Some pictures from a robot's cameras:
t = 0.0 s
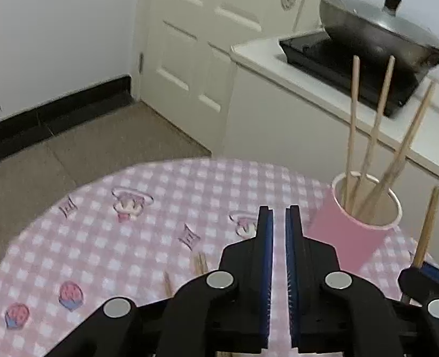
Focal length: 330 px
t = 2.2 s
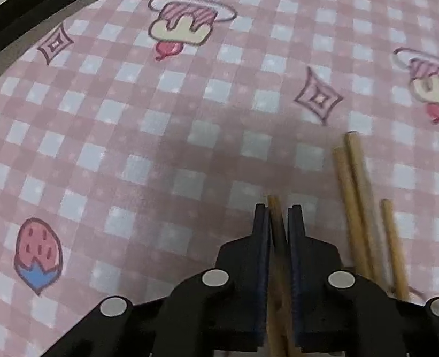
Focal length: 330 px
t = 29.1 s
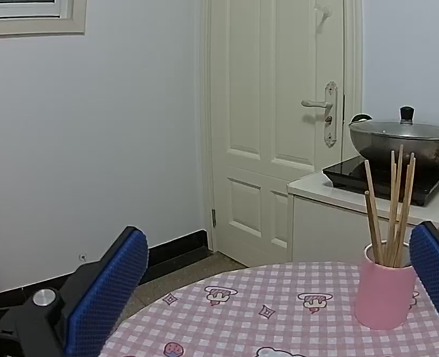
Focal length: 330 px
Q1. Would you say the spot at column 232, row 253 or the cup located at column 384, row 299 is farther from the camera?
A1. spot at column 232, row 253

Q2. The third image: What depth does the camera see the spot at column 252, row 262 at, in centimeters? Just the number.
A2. 179.6

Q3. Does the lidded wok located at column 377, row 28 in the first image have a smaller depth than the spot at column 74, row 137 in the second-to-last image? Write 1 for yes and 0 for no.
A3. 0

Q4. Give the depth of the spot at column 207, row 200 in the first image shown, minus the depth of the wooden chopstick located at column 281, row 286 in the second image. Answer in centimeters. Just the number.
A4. 30.2

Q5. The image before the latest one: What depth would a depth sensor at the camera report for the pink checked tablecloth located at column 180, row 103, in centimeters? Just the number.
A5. 15.2

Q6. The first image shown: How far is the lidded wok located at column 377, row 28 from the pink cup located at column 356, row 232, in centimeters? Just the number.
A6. 41.5

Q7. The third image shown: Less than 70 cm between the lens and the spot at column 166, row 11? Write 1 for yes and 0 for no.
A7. 0

